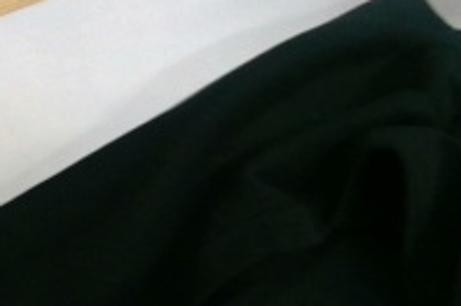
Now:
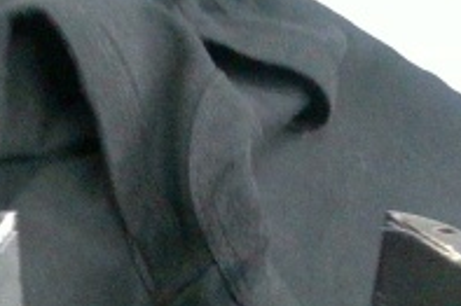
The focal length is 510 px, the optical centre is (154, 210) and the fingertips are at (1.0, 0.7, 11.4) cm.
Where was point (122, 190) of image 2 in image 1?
[407, 267]
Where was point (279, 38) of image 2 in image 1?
out of view
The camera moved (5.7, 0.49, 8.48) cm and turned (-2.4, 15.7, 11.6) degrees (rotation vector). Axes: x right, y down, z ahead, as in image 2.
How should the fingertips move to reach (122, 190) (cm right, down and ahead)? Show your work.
Same point in image 1: (407, 267)
Lens distortion: small
Without the rotation = (407, 267) rotated by (2.4, -15.7, -11.6) degrees = (254, 207)
Shift in x = 254 − 122 = 132 px
Pixels from centre = 254 − 154 = 100 px
Depth = (focal length × move right − pixels from centre × move ahead) / shift = (510 × 5.7 − 100 × 8.48) / 132 = (2907 − 848) / 132 = 2059 / 132 = 15.6 cm
Right of the camera = (x − centre x) × depth / focal length = (122 − 154) × 15.6 / 510 = -1.0 cm
Down from the camera = (y − centre y) × depth / focal length = (190 − 210) × 15.6 / 510 = -0.6 cm
Offset = (right, down, depth) − fingertips = (-1.0, -0.6, 15.6) − (1.0, 0.7, 11.4) = (-2.0, -1.3, 4.2) cm
Would closing now pinch that exact spot? no
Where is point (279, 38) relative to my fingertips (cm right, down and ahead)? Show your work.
Same point in image 1: out of view, so can't triangulate
Estimated depth ≈ 20.6 cm
Right of the camera = (x − centre x) × depth / focal length = (279 − 154) × 20.6 / 510 = 5.0 cm
Down from the camera = (y − centre y) × depth / focal length = (38 − 210) × 20.6 / 510 = -6.9 cm
Offset = (right, down, depth) − fingertips = (5.0, -6.9, 20.6) − (1.0, 0.7, 11.4) = (4.0, -7.6, 9.2) cm
Would closing now pinch that exact spot? no
